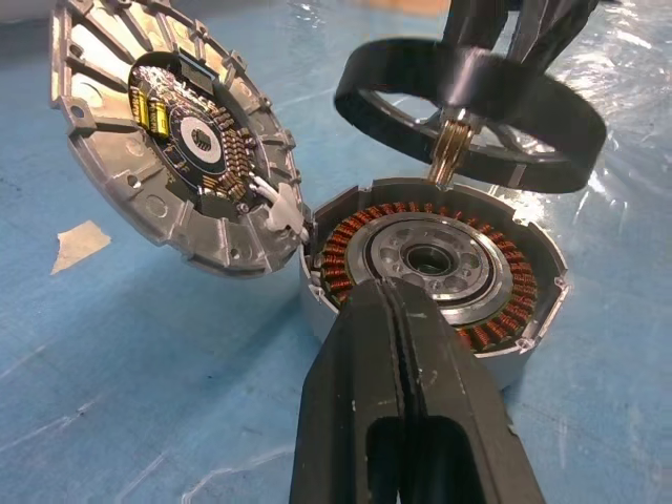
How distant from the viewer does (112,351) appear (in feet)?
0.495

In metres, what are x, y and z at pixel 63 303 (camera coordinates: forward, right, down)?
(0.167, -0.112, 0.020)

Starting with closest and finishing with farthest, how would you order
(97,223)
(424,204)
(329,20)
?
(424,204), (97,223), (329,20)

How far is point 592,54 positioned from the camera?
45.8 centimetres

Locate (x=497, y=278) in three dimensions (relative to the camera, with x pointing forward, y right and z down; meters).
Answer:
(0.146, 0.057, 0.008)

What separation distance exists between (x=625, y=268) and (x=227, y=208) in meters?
0.183

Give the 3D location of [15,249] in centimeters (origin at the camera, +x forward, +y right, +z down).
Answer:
(19.3, -15.3, -0.3)

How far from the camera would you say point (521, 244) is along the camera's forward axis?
0.532 feet

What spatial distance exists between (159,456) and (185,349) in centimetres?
3.9

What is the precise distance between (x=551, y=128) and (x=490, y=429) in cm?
8.8

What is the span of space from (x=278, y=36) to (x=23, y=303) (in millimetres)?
435

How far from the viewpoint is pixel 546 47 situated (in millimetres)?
121

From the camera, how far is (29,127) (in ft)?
0.956

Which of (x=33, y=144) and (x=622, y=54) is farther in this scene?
(x=622, y=54)

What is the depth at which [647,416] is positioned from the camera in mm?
136

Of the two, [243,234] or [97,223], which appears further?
[97,223]

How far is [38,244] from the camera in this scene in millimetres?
195

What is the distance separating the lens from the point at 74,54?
0.093 meters

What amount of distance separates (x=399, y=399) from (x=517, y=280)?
101 mm

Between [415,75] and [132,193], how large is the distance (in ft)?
0.267

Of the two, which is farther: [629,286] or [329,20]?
[329,20]

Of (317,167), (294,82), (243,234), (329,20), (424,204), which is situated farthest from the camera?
(329,20)

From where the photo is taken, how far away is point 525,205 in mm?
229
